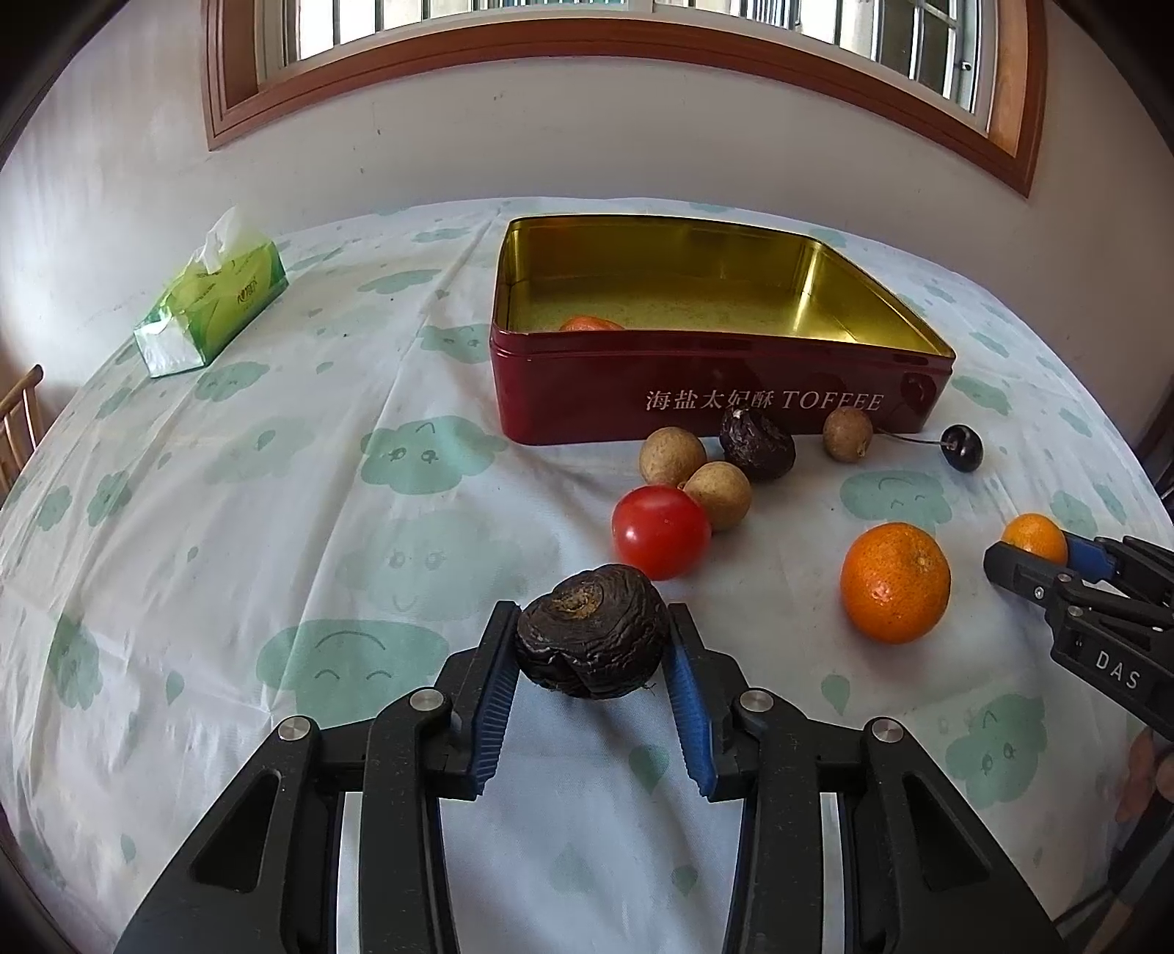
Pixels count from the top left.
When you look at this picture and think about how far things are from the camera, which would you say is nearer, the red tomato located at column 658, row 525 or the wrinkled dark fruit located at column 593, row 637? The wrinkled dark fruit
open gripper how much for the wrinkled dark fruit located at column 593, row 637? 38 millimeters
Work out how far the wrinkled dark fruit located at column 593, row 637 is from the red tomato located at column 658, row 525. 44 millimeters
